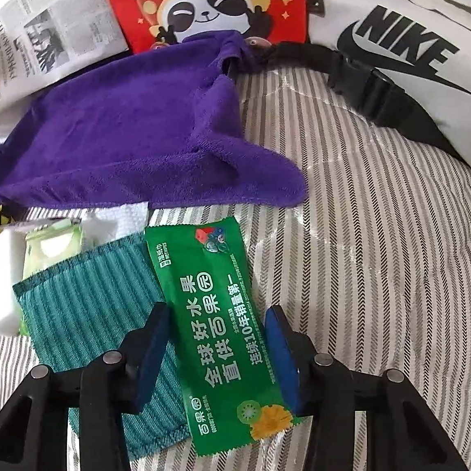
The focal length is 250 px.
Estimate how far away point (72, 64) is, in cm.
24.8
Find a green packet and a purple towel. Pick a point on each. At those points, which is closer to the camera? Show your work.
Green packet: at (234, 404), depth ≈ 9.6 cm
Purple towel: at (150, 126), depth ≈ 20.7 cm
Comparison: 9.6 < 20.7
Closer: green packet
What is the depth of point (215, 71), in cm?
18.5
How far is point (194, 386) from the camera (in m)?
0.099
